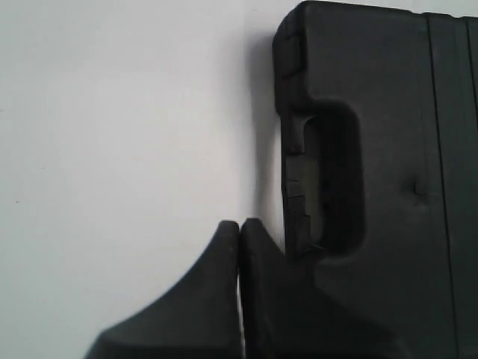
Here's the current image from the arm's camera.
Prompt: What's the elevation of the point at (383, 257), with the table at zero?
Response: 5.7 centimeters.

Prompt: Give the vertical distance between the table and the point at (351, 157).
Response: 5.3 centimeters.

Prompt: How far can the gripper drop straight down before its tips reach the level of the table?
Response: 17.0 centimeters.

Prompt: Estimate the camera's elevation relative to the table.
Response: 28.9 centimeters.

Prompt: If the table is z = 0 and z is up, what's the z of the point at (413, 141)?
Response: 5.7 centimeters.

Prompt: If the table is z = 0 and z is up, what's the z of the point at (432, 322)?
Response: 5.7 centimeters.

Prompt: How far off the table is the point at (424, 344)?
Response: 5.7 centimeters.

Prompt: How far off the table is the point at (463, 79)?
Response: 5.5 centimeters.

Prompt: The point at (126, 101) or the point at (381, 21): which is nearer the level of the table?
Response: The point at (126, 101).

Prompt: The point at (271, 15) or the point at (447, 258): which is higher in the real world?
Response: The point at (447, 258).

